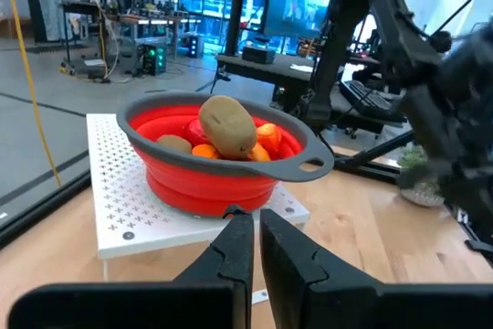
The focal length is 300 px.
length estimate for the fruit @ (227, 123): 67 mm.
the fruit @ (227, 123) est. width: 46 mm.
